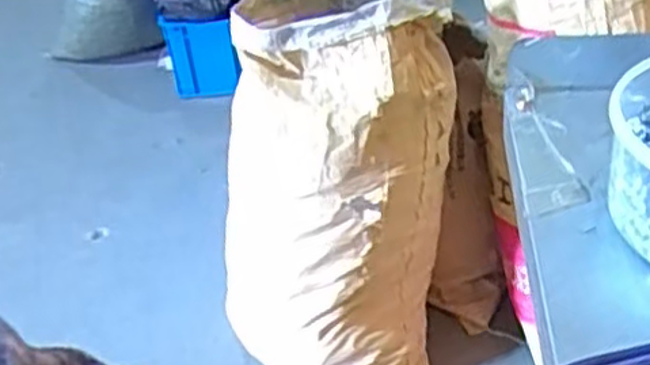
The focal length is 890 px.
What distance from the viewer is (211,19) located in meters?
2.126

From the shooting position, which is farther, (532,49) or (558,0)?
(558,0)

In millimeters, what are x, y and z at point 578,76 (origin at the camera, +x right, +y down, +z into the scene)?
(175, -73, 595)

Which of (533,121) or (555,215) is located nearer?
(555,215)

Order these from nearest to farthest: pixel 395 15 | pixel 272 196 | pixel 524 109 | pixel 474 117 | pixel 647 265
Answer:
1. pixel 647 265
2. pixel 524 109
3. pixel 395 15
4. pixel 272 196
5. pixel 474 117

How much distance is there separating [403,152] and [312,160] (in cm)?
12.9

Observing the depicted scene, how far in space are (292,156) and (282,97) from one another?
0.095 metres

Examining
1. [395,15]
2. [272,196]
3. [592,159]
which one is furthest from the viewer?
[272,196]

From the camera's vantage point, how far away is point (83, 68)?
102.77 inches

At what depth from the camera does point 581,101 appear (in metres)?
0.585

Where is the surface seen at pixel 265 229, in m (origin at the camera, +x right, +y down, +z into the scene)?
(-0.089, 0.072, 1.364)

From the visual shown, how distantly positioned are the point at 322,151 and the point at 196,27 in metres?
1.075

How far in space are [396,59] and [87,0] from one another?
4.897ft

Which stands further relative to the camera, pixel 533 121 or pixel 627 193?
pixel 533 121

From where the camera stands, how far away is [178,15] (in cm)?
227.5

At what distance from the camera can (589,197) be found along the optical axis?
1.633 feet

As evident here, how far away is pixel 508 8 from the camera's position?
1.314 meters

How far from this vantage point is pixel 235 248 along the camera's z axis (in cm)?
142.8

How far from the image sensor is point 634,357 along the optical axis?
39.4 cm

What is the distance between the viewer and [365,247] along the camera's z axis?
50.50 inches

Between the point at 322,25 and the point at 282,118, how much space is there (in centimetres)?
14.6

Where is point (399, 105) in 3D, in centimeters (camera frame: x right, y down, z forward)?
(10.6, -11.0, 125.0)

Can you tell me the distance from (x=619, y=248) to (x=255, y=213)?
99.3 cm
